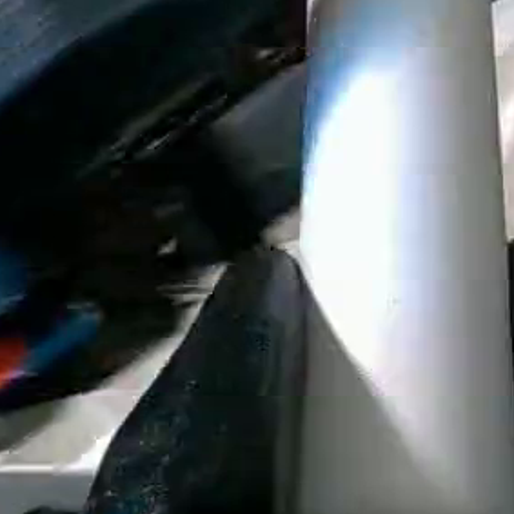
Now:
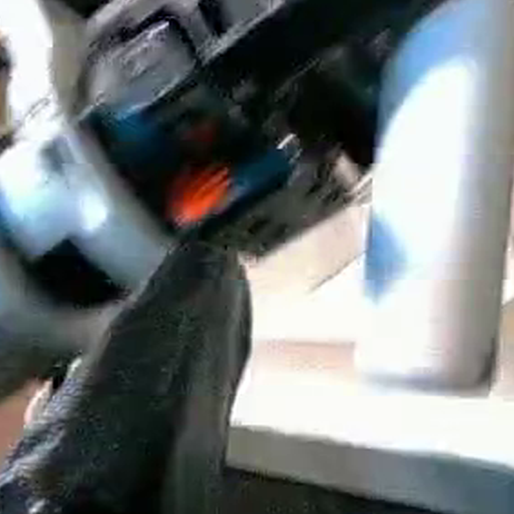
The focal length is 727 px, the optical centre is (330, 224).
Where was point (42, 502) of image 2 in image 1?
on the gripper
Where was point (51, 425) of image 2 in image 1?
on the gripper
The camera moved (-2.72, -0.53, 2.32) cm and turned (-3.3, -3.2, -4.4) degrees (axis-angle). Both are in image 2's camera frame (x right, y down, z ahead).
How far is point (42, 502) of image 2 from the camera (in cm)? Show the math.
Same point in image 1: it moves with the camera, so can't triangulate
Depth ~ 5.9 cm
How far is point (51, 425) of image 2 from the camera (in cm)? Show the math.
Same point in image 1: it moves with the camera, so can't triangulate
Depth ~ 6.8 cm
